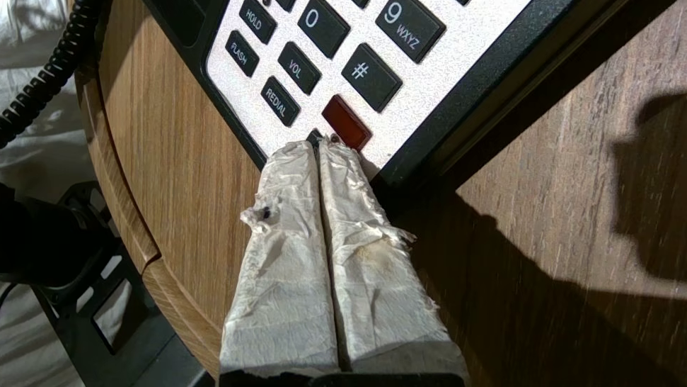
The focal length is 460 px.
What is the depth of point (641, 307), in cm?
11.1
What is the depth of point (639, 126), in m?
0.11
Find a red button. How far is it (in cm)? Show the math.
Pixel: (346, 122)
Edge pixels: (328, 103), (364, 145)
Span in pixels = √((364 - 328)² + (145 - 103)²) = 55 px
Real span ≈ 1.6 cm
Depth = focal length × real span / span in pixels = 460 × 1.6 / 55 = 13.4 cm
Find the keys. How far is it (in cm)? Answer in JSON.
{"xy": [324, 27], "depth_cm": 12.9}
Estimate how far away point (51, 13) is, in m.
0.41
